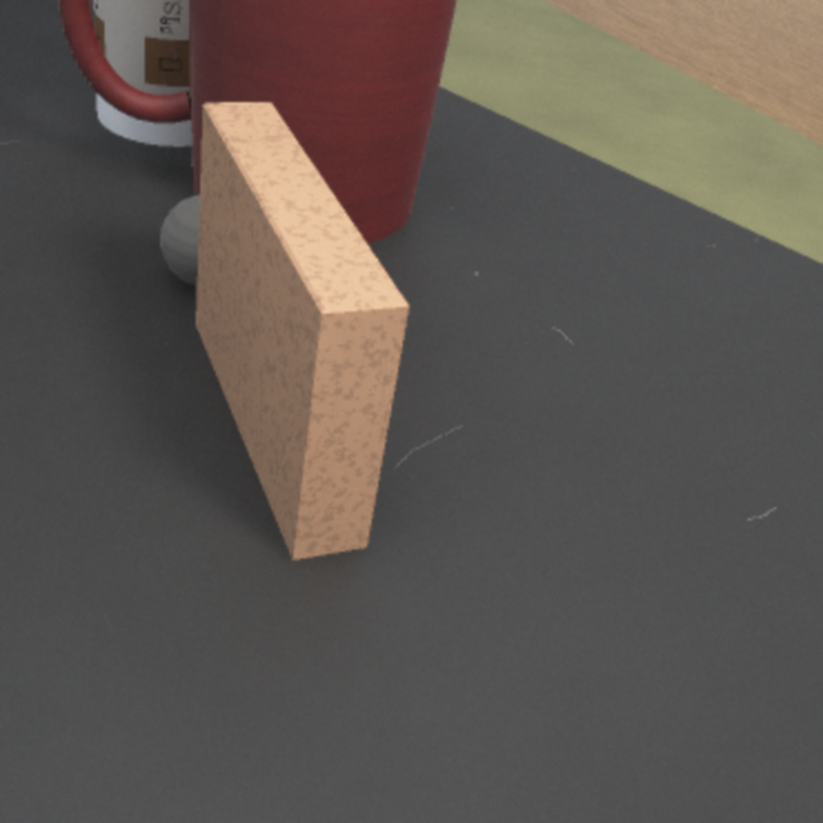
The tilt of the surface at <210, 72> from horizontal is 87°.
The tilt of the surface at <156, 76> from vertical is 0°.
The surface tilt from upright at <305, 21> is 2°.
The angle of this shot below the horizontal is 37°.
